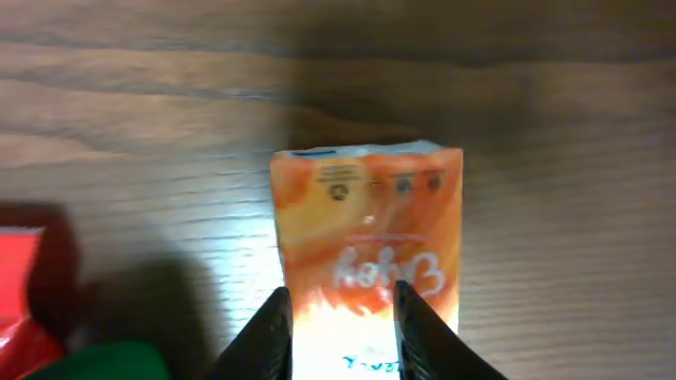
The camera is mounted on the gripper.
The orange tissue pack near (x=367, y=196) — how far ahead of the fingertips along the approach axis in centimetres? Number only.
1.3
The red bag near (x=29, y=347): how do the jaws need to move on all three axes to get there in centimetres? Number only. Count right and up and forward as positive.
[-10.7, -2.9, +1.3]
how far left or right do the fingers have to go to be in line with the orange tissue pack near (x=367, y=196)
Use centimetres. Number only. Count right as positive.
+0.9
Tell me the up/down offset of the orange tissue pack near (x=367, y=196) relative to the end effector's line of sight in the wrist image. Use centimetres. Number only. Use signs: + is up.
+3.0
